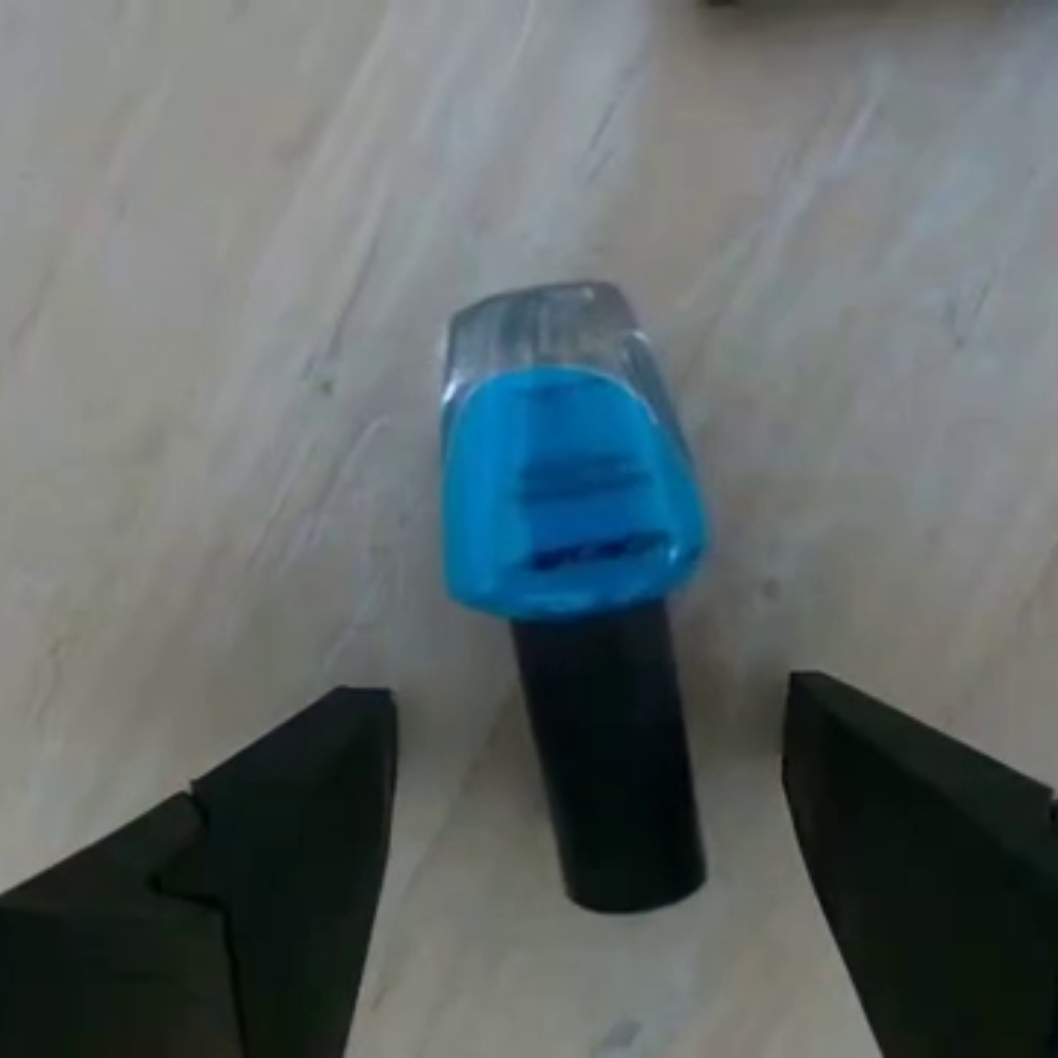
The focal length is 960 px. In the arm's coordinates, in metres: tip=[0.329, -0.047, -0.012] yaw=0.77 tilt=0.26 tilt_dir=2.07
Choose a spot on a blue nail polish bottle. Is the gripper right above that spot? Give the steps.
Blue nail polish bottle: at (568, 530)
Spot straight below the gripper: (580, 704)
Error right in the image ≈ -0.005 m
Error up in the image ≈ 0.021 m
Image right, in the arm's axes = (cos(yaw), sin(yaw)) = (cos(0.77), sin(0.77)) = (0.718, 0.696)
Image up, in the arm's axes = (-sin(yaw), cos(yaw)) = (-0.696, 0.718)
Move = error right × image right + error up × image up = -0.005 × (0.718, 0.696) + 0.021 × (-0.696, 0.718) = (-0.018, 0.012) m
Target = tip + move = (0.329, -0.047) + (-0.018, 0.012) = (0.311, -0.035) m
Distance to move = √((-0.018)² + 0.012²) = 0.022 m
Lined up (within 0.02 m)? 0.022 ≥ 0.02, so no
